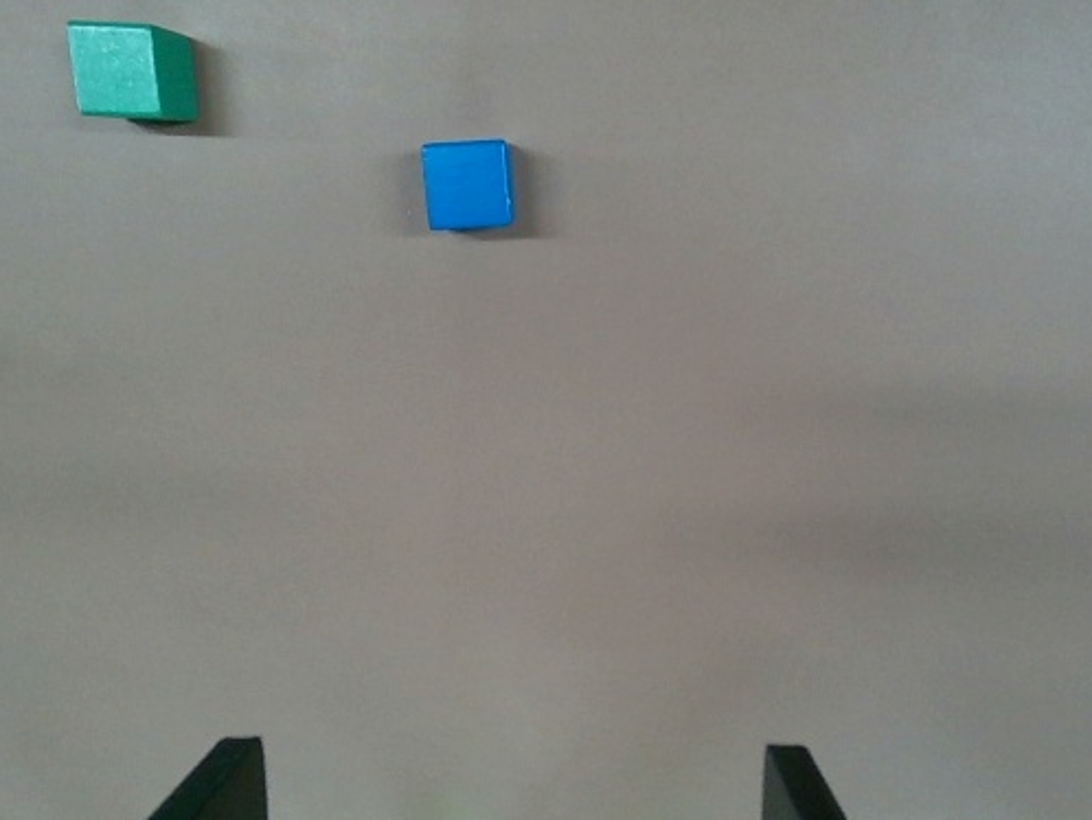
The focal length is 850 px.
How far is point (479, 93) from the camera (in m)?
0.53
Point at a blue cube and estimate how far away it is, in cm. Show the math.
Pixel: (470, 189)
Endpoints: (464, 140), (472, 230)
Size in pixels = √((472 − 464)² + (230 − 140)²) = 90 px
Real size ≈ 5.0 cm
Distance from the camera = focal length × real size / size in pixels = 850 × 5.0 / 90 = 47.2 cm
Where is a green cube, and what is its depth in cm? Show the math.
Pixel: (132, 69)
Endpoints: (130, 118), (134, 26)
Size in pixels = √((134 − 130)² + (118 − 26)²) = 92 px
Real size ≈ 5.0 cm
Distance from the camera = focal length × real size / size in pixels = 850 × 5.0 / 92 = 46.2 cm
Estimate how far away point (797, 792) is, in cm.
12.8
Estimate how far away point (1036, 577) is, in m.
0.63
